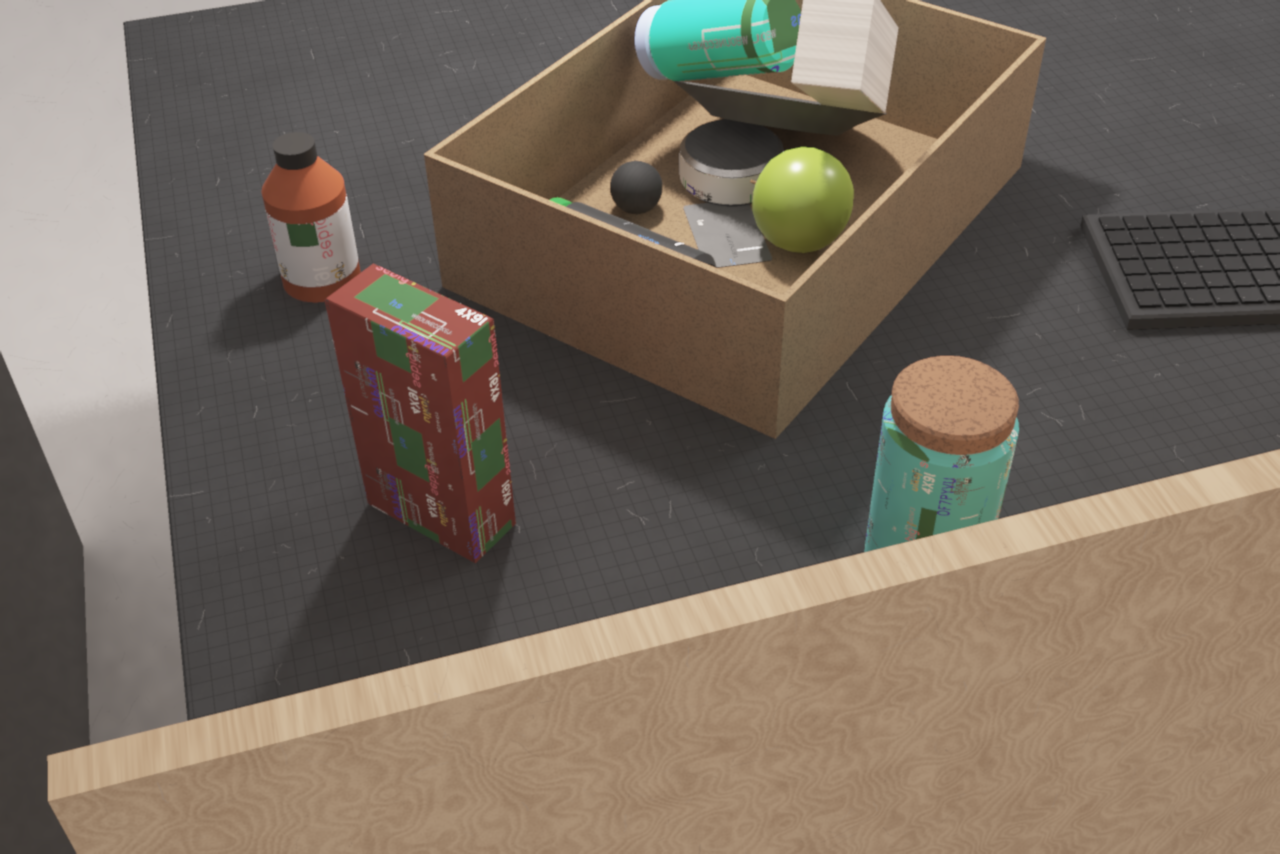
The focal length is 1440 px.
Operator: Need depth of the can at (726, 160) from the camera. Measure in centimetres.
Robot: 116.1
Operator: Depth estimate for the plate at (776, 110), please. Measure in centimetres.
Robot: 111.8
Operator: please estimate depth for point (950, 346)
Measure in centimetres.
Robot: 105.0
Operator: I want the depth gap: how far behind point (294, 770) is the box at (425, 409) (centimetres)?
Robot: 28.3
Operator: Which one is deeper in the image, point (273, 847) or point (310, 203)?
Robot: point (310, 203)
